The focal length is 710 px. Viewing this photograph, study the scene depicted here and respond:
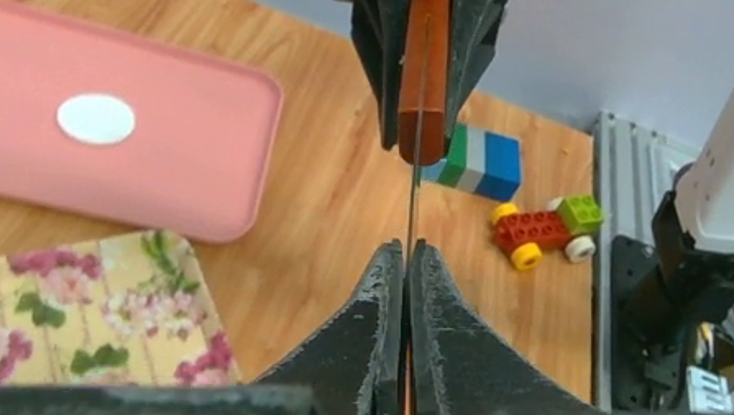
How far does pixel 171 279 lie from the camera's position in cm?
54.4

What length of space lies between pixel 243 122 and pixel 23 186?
0.198 meters

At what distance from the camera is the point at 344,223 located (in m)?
0.631

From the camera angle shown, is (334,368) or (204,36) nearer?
(334,368)

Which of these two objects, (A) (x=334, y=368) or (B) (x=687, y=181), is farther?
(B) (x=687, y=181)

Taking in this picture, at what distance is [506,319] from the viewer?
61.3 centimetres

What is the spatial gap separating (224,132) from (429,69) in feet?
1.514

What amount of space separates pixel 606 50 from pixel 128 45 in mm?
521

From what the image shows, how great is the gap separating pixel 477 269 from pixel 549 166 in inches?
7.52

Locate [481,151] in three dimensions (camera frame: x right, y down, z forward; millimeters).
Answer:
(115, -56, 698)

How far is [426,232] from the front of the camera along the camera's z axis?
0.653 metres

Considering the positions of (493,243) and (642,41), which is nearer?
(493,243)

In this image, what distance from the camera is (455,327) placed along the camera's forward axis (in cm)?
9.8

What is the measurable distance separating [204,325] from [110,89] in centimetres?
25.8

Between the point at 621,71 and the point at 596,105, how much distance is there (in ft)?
0.188

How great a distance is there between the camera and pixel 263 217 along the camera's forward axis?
2.005 ft

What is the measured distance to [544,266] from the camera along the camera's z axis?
0.667 m

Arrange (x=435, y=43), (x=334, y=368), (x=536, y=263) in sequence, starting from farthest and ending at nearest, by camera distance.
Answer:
(x=536, y=263) > (x=435, y=43) > (x=334, y=368)

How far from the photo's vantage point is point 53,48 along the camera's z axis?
2.181ft

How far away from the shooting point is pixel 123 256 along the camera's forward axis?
544 millimetres

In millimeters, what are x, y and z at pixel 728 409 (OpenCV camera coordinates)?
(320, 179, 614)

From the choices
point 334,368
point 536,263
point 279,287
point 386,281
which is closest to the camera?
point 334,368

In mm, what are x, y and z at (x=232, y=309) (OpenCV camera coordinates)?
(-100, 76, 547)
